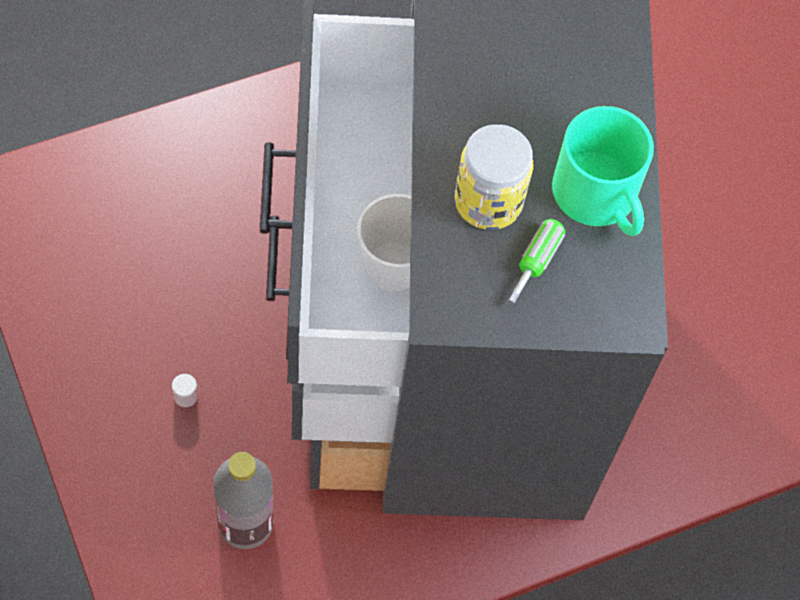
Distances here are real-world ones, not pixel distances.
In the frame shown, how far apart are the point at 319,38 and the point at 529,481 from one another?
22.33 inches

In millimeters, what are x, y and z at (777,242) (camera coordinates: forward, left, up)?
(2361, -505, 77)

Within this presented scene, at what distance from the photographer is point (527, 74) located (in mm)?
1842

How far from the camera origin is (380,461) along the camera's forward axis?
2.070 metres

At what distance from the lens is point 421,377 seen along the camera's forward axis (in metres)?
1.776

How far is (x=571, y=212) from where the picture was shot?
176.4cm

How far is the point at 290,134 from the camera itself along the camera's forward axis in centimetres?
238.8

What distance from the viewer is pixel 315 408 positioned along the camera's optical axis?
1922 millimetres

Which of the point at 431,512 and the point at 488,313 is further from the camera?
the point at 431,512

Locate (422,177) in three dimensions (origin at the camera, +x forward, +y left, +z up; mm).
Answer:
(1782, -23, 124)

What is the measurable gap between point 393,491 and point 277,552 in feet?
0.550

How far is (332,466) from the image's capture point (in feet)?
6.852

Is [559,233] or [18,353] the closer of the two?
[559,233]

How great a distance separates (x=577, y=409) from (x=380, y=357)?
22.0cm

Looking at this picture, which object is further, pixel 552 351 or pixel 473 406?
pixel 473 406

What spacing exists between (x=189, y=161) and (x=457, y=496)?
0.604 meters

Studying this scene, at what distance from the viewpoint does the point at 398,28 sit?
1.919 metres
